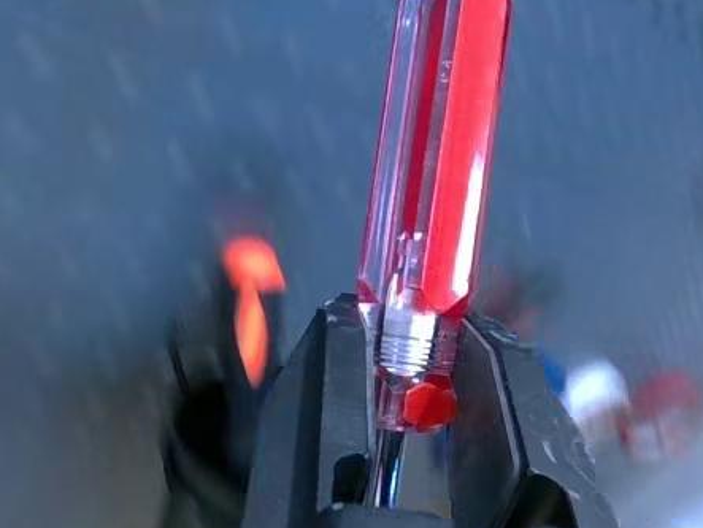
**Now find how far the spot at (156, 3) is from the spot at (489, 51). (Unit: centimeters) Number only.**
11

**Now find how far the spot at (451, 340) is from the spot at (549, 325). (Unit: centimeters) Number only.**
27

**Now find how far the spot at (253, 211) is from the spot at (24, 286). (Unit: centimeters) Number only.**
8

